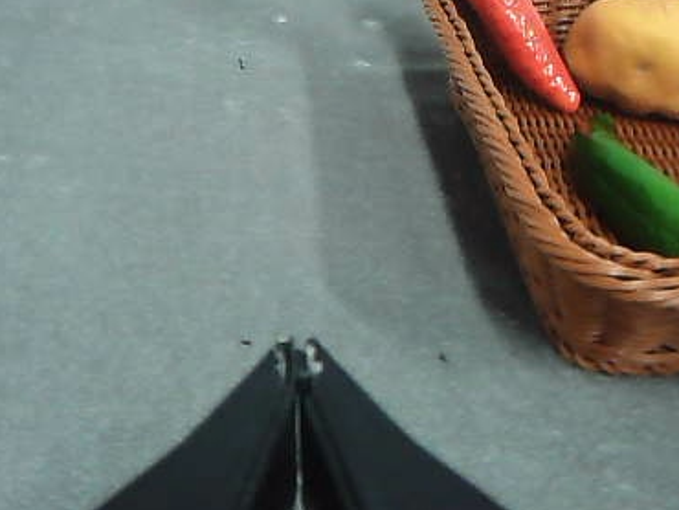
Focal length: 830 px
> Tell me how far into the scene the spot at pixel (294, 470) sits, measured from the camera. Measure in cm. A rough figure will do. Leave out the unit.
12
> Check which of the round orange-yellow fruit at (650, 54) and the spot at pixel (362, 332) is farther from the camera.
round orange-yellow fruit at (650, 54)
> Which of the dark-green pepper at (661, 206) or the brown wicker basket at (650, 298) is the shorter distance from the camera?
brown wicker basket
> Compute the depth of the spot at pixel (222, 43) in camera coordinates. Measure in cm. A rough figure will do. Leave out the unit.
52
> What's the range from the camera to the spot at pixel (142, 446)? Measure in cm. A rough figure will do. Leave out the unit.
26
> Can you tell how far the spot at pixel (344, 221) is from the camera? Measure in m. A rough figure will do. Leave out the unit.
0.38
